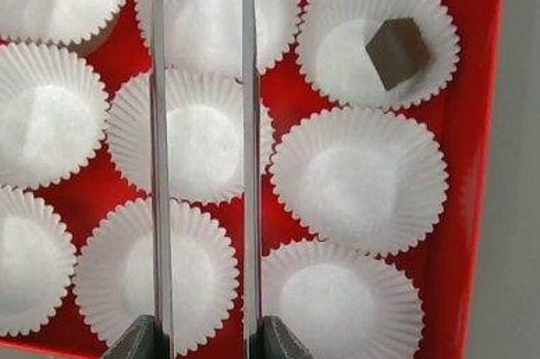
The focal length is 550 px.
* **distance camera to the chocolate at (397, 49):** 26 cm
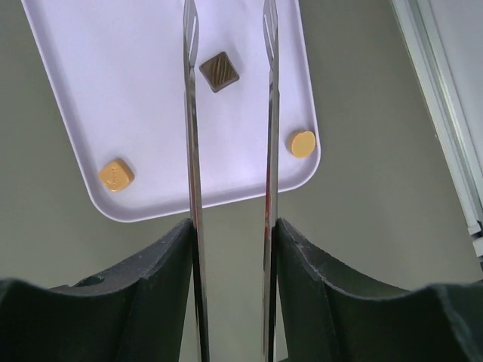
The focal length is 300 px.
* **distance camera to the dark brown chocolate:** 26 cm
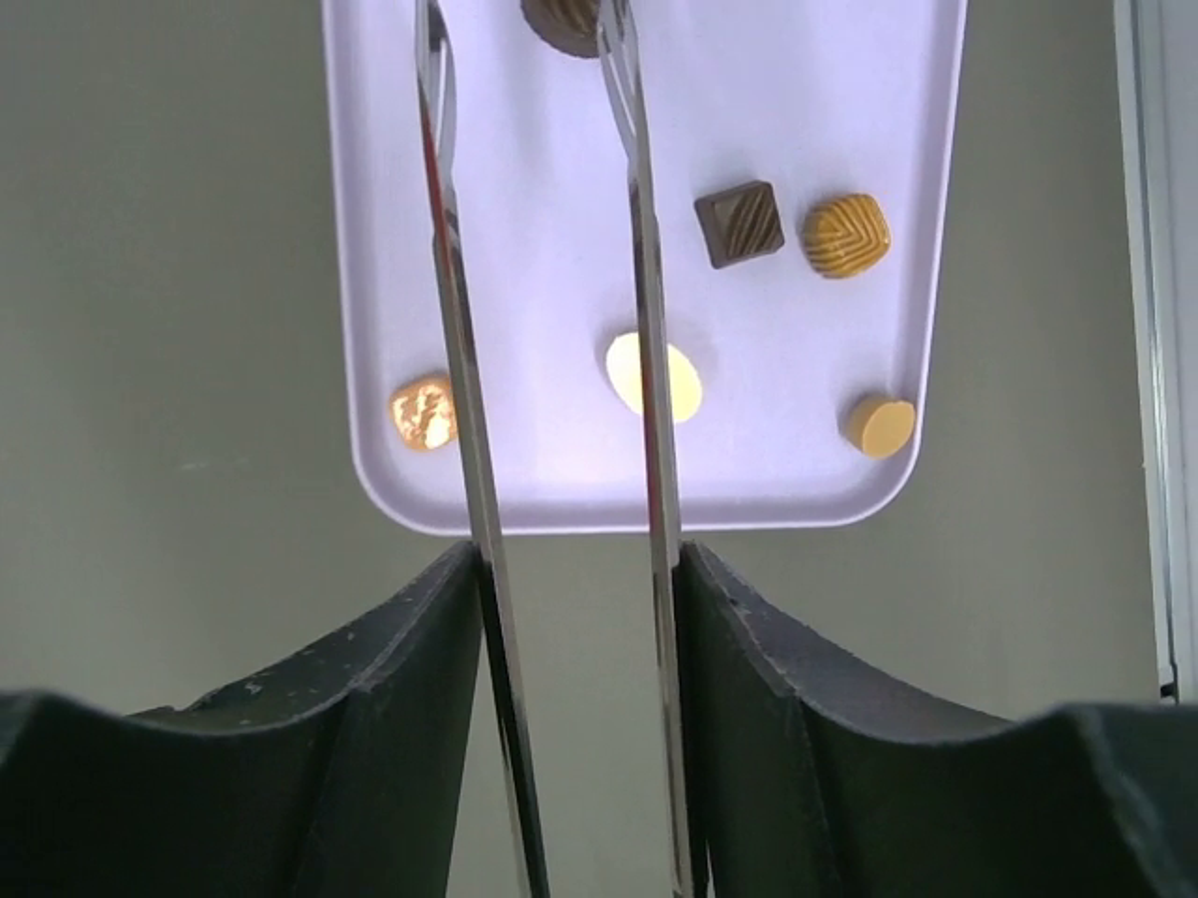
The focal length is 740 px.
* **distance camera to the dark brown chocolate at (738, 219):** 26 cm
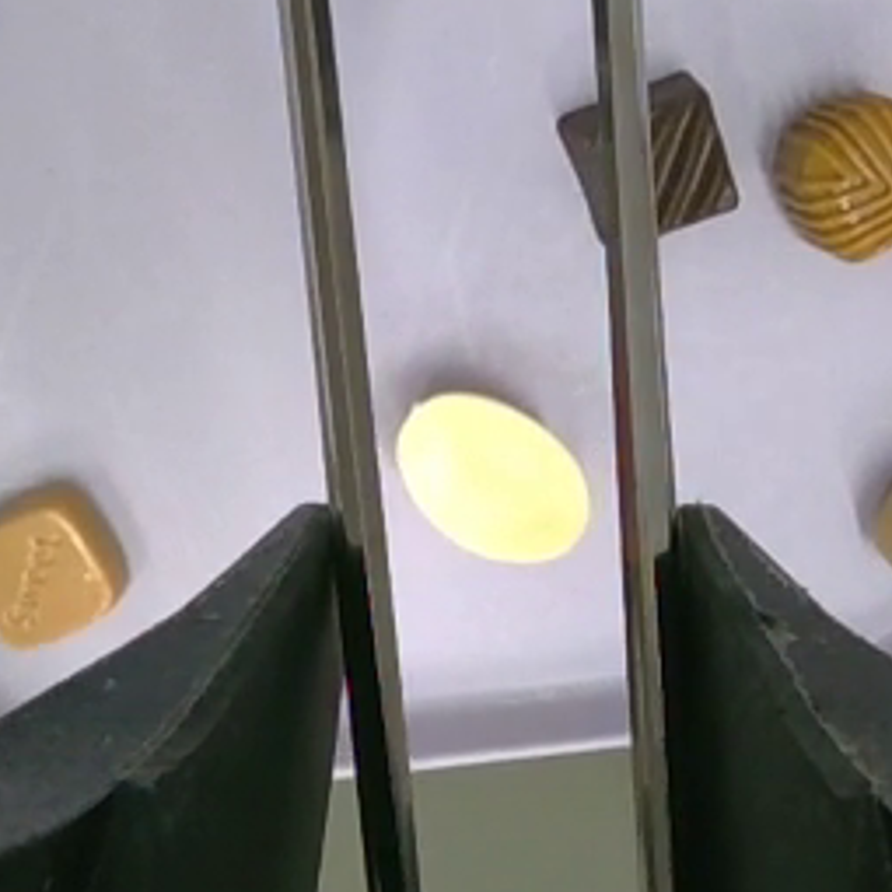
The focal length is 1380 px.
* **distance camera to the dark brown chocolate at (694, 180):** 25 cm
